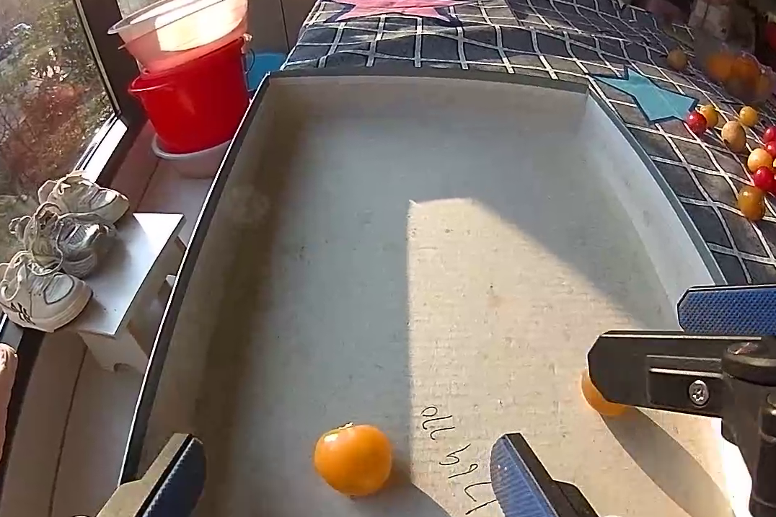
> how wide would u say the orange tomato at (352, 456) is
22 mm
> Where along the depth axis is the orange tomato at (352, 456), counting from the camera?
118 mm
